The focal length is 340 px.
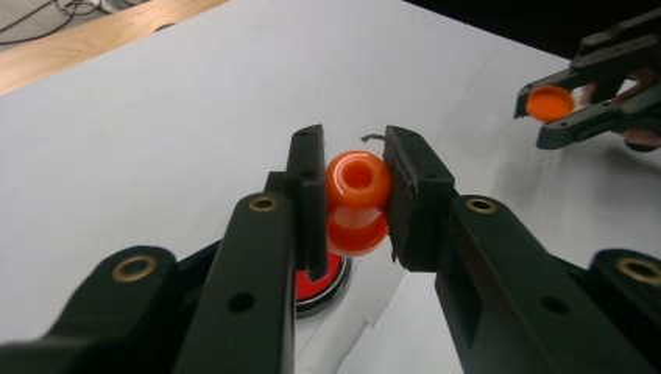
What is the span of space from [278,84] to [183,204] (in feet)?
0.487

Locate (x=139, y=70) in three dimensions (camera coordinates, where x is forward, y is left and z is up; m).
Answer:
(0.297, 0.169, 0.103)

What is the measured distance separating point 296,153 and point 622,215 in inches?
11.53

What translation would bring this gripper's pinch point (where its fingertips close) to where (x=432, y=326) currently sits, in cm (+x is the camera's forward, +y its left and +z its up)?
(7.9, -5.2, -8.2)

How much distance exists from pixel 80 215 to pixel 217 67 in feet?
0.583

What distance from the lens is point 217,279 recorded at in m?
0.053

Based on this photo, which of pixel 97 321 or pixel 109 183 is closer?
pixel 97 321

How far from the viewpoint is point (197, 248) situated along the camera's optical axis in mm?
199

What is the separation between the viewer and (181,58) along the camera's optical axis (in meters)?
0.318

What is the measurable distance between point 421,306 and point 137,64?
30.8 cm

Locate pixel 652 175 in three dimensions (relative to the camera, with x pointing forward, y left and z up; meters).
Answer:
(0.295, -0.283, 0.011)

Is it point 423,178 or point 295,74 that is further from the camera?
point 295,74

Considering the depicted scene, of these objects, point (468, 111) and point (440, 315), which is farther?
point (468, 111)

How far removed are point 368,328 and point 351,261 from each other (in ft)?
0.121

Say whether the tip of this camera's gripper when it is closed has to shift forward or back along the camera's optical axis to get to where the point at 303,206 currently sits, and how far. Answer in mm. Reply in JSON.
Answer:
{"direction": "back", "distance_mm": 31}

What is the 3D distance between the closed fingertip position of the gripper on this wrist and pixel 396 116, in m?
0.211

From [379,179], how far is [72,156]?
233mm

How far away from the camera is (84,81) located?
0.279m

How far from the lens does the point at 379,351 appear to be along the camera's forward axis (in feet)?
0.574

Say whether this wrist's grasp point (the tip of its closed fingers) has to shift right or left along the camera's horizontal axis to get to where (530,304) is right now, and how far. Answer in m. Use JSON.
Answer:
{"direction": "right", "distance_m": 0.024}

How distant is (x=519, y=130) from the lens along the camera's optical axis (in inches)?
12.34

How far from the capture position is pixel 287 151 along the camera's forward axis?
10.14 inches

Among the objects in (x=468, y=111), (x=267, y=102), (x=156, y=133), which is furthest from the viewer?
(x=468, y=111)

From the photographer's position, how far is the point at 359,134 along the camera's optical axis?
0.921 feet

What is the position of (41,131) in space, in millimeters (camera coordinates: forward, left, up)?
(239, 207, 40)

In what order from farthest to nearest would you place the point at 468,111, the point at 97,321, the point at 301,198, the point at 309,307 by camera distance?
the point at 468,111 → the point at 309,307 → the point at 301,198 → the point at 97,321

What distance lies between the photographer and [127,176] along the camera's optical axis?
8.83 inches
